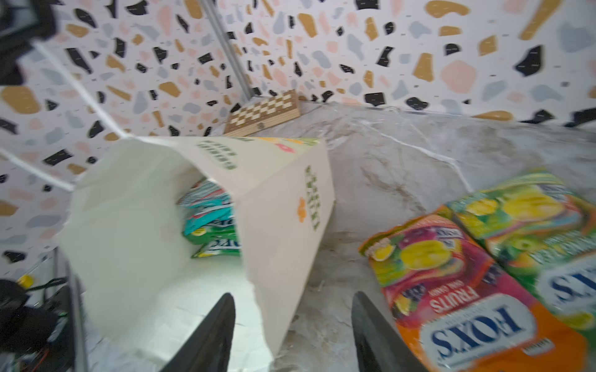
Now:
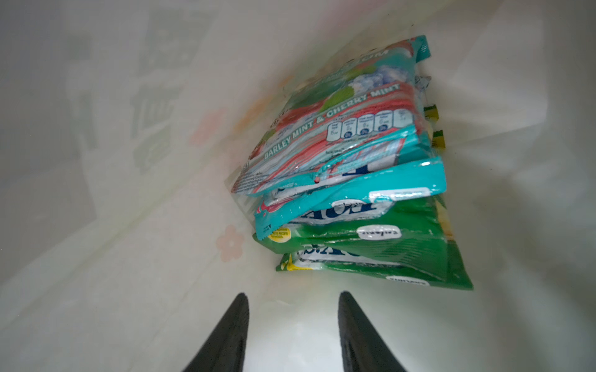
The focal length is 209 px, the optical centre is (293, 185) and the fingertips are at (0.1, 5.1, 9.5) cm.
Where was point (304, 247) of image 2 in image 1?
[212, 240]
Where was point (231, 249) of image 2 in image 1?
[166, 235]
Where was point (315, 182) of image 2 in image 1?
[222, 204]
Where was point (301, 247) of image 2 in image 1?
[210, 239]
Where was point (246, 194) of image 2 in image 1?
[185, 206]
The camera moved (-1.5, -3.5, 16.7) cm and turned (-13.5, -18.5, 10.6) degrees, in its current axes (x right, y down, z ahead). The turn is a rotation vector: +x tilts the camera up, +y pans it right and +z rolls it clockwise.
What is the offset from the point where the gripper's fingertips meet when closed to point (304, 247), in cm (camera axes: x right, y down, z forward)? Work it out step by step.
Same point in image 1: (212, 240)
Lens distortion: small
Corrected for the turn = (212, 240) rotated by (13.5, 18.5, -10.6) degrees = (291, 194)
Parallax in y = 194 - 247 = -53 px
Pixels from centre = 194 - 185 = 9 px
Depth = (focal length * move down - pixels from centre * move ahead) / parallax = (209 * (-3.5) - 9 * 16.7) / (-53) = (-731.5 - 150.3) / (-53) = -881.8 / (-53) = 16.6 cm
Right of the camera: about 0.9 cm
Down from the camera: about 4.7 cm
Offset = (right, down, depth) - fingertips = (0.9, 4.7, 16.6) - (0.1, 5.1, 9.5) = (0.8, -0.4, 7.1) cm
Between the fingers? no
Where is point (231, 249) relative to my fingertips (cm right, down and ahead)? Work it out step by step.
Same point in image 1: (166, 235)
Lens distortion: small
Corrected for the turn = (166, 235) rotated by (13.5, 18.5, -10.6) degrees = (253, 195)
Parallax in y = 195 - 249 = -54 px
Pixels from centre = 195 - 185 = 10 px
Depth = (focal length * move down - pixels from centre * move ahead) / parallax = (209 * (-3.5) - 10 * 16.7) / (-54) = (-731.5 - 167) / (-54) = -898.5 / (-54) = 16.6 cm
Right of the camera: about -4.9 cm
Down from the camera: about 4.8 cm
Offset = (right, down, depth) - fingertips = (-4.9, 4.8, 16.6) - (0.1, 5.1, 9.5) = (-5.0, -0.3, 7.1) cm
Between the fingers? no
